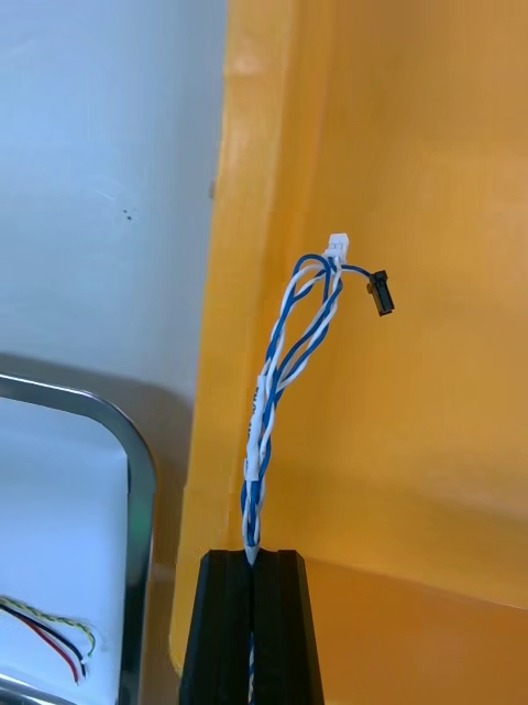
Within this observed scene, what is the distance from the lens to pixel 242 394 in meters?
0.13

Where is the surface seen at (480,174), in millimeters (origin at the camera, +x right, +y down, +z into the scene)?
(85, -67, 161)

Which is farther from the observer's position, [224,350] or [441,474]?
[441,474]

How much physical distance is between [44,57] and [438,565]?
0.942 feet

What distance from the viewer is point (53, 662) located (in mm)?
274

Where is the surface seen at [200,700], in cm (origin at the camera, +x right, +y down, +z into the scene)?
(-0.9, 5.5, 6.8)

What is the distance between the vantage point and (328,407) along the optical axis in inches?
7.72

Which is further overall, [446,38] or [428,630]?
[428,630]

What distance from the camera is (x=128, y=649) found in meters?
0.24

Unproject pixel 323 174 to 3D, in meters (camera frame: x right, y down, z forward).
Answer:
(0.027, -0.070, 0.171)

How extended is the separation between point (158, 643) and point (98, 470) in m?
0.12

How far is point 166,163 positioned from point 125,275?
52 mm

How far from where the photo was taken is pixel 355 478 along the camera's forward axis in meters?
0.20

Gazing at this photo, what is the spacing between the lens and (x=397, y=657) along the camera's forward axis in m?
0.18

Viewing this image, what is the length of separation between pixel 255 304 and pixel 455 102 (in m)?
0.11

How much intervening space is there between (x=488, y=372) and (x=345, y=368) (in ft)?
0.19

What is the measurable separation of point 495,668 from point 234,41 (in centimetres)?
24.5

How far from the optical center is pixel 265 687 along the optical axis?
0.07 metres

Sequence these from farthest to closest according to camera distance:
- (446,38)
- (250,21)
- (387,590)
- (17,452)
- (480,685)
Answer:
(17,452) → (387,590) → (480,685) → (446,38) → (250,21)

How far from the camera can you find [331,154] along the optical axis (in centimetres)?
16.9

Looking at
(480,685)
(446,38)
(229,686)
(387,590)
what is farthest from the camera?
(387,590)

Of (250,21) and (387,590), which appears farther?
(387,590)

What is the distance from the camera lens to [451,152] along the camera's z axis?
0.16 meters
